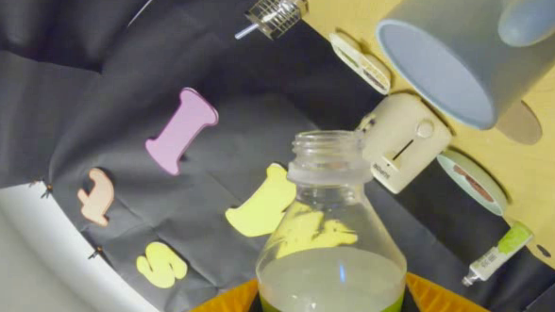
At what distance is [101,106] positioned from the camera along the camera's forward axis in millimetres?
1006

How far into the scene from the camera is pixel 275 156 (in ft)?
2.874

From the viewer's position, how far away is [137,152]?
39.67 inches

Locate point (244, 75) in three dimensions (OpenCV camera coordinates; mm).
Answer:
(-99, -260, 842)

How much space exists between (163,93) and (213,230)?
1.773 ft

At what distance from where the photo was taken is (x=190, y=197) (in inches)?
39.14

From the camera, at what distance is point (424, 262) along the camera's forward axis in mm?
805

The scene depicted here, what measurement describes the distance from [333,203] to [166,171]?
0.972 metres

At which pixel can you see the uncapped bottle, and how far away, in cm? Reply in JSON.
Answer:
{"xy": [331, 297], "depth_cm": 9.4}

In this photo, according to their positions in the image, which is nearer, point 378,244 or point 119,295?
point 378,244

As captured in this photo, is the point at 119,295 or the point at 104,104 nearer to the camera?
the point at 104,104

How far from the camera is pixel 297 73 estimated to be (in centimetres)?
80.1

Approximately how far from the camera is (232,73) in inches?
33.47

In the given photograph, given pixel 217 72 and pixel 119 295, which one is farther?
pixel 119 295

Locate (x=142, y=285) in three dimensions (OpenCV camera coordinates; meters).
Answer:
(-0.622, 0.639, 1.129)

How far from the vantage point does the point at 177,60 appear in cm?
88.5

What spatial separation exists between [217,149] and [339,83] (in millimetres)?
424

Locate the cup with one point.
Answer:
(476,28)

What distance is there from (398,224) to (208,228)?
0.620m
